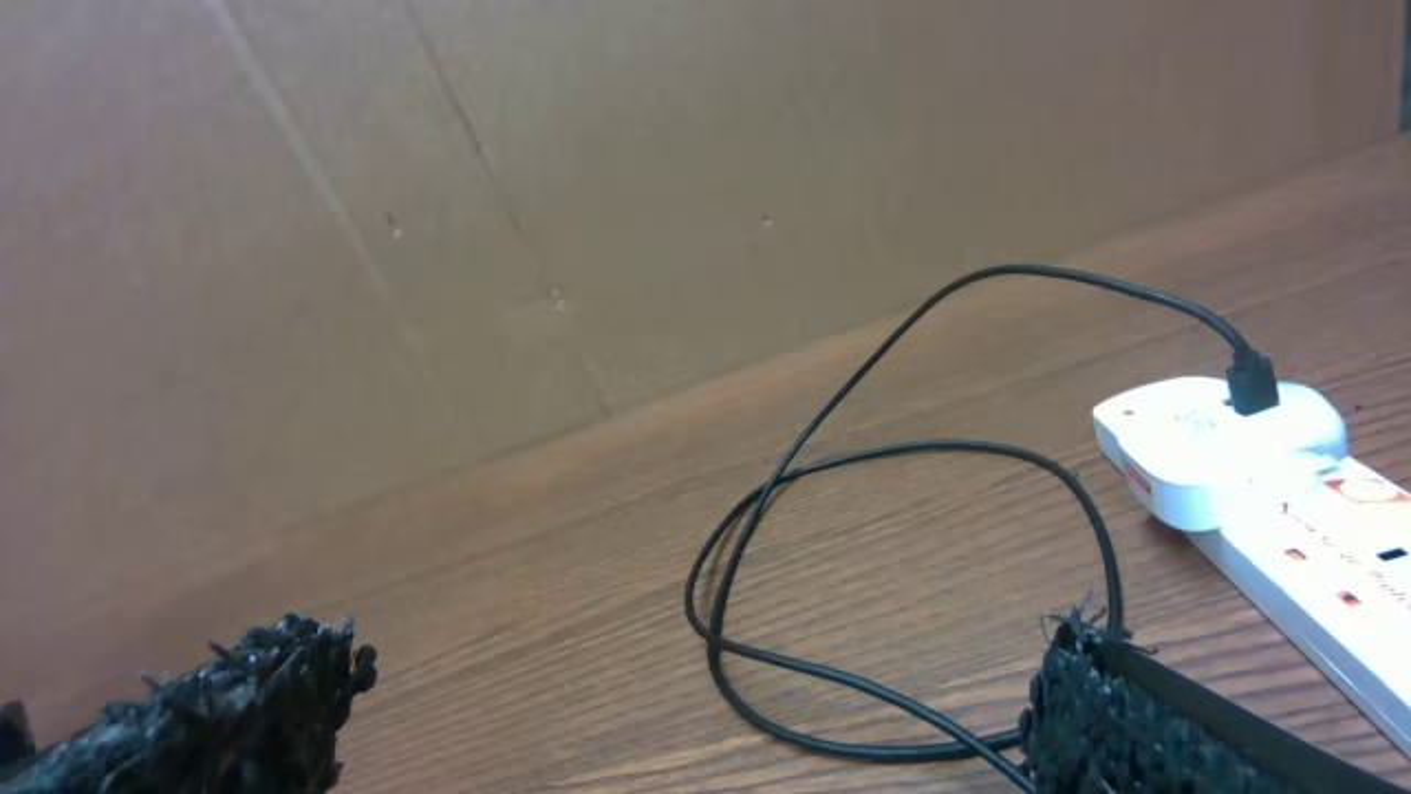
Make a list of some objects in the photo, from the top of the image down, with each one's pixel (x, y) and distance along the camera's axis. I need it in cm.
black cable: [1253, 371]; 26.3 cm
white plug adapter: [1180, 446]; 27.7 cm
white power strip: [1310, 534]; 25.3 cm

